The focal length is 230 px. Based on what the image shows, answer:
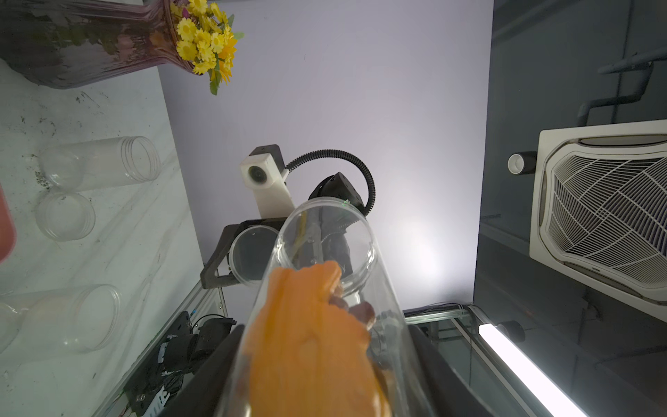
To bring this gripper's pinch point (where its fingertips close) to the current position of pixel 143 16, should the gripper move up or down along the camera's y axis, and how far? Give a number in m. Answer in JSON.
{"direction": "up", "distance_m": 0.273}

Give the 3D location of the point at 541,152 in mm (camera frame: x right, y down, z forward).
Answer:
(1598, -372, 1749)

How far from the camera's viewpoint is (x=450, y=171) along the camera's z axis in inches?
30.81

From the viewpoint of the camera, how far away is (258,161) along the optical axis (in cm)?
24.5

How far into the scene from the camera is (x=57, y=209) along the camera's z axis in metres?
0.332

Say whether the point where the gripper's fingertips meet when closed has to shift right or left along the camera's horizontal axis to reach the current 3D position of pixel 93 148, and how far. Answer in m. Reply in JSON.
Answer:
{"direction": "left", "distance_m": 0.326}

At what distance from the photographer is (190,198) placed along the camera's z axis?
0.742 m

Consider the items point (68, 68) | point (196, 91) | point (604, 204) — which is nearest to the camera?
point (68, 68)

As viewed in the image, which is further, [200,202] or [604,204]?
[604,204]

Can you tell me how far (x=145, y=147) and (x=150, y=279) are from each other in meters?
0.290

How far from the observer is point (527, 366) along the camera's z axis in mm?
639

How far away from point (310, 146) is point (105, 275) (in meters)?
0.546

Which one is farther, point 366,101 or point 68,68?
point 366,101

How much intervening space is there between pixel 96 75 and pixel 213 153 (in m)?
0.391

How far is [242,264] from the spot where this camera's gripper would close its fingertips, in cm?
19.6

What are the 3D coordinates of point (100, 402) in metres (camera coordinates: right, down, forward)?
(-0.354, 0.287, 0.363)

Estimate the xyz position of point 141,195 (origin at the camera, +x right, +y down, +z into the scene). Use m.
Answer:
(-0.398, -0.021, 0.498)

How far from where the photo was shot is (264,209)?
11.45 inches

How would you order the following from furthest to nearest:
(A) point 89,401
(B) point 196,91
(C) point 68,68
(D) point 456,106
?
(D) point 456,106
(B) point 196,91
(A) point 89,401
(C) point 68,68

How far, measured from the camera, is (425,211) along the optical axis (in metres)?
0.810

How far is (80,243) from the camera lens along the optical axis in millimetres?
362

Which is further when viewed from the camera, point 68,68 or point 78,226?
point 78,226

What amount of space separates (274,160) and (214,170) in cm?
55.8

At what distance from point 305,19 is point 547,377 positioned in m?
1.099

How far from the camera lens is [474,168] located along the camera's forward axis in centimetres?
78.5

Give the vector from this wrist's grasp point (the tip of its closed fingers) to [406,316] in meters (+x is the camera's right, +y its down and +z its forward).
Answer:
(0.297, 0.339, 0.790)

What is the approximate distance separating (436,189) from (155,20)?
30.91 inches
